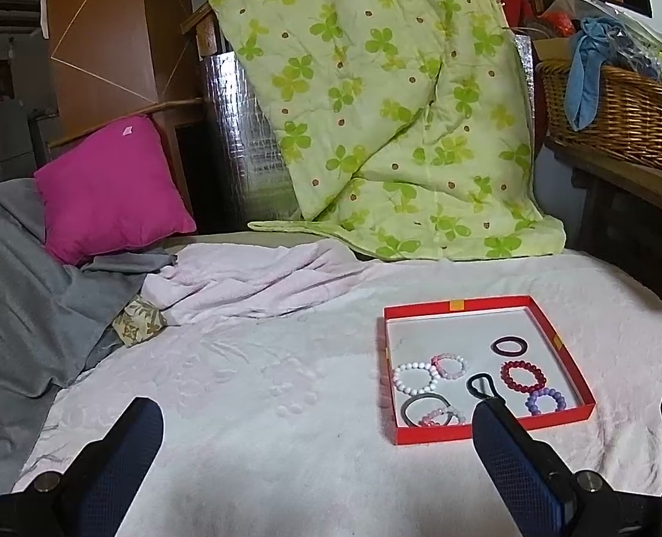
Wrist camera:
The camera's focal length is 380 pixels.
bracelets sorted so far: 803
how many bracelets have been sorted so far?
803 bracelets
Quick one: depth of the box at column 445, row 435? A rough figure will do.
The box at column 445, row 435 sits 40 cm from the camera.
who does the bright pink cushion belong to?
i can't tell who owns the cushion from a photo.
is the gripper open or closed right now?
it's open, with a wide gap between the two jaws.
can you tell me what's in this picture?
a gripper is facing a bed with a pale cover, where a shallow red-edged box holds some beaded bracelets and bands, with a pink cushion, a grey blanket and a green leafy-print cloth further back.
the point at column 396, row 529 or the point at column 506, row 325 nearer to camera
Of the point at column 396, row 529 and the point at column 506, row 325, the lower depth value goes to the point at column 396, row 529.
